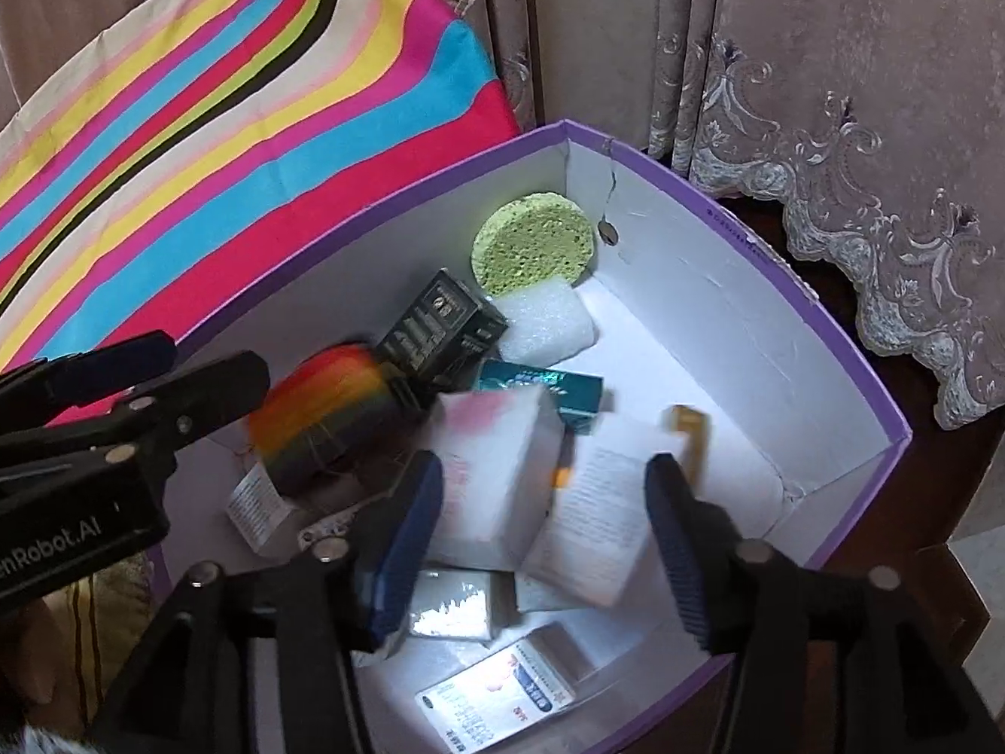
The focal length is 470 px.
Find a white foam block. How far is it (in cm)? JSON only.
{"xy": [550, 323], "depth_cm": 28.1}
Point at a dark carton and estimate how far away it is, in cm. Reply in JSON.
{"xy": [441, 323], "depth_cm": 24.1}
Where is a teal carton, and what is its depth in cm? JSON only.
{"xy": [546, 391], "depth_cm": 23.4}
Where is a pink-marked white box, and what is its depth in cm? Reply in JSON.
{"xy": [497, 474], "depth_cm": 20.7}
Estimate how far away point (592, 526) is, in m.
0.219
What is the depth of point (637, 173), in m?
0.232
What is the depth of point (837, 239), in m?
0.746
